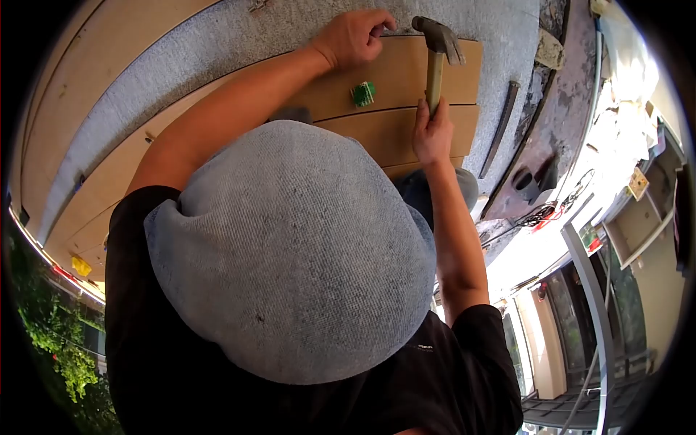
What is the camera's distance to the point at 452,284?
36.2cm

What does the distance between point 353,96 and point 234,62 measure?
233 millimetres

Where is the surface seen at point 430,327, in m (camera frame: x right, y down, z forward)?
(0.095, 0.128, 0.232)

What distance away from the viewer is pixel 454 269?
36.0 cm

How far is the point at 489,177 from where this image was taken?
2.082 ft

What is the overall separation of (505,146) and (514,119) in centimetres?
9.6

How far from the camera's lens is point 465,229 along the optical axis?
0.354 meters

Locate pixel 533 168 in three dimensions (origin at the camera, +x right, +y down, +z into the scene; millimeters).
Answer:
(781, -220, 702)

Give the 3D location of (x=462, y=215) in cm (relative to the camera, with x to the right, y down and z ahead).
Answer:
(19.8, -0.9, 36.4)

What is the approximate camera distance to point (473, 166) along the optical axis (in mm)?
588

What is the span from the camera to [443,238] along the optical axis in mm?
377

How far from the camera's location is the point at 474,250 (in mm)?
343

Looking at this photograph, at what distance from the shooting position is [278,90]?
221mm

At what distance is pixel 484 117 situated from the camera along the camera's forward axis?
449 millimetres
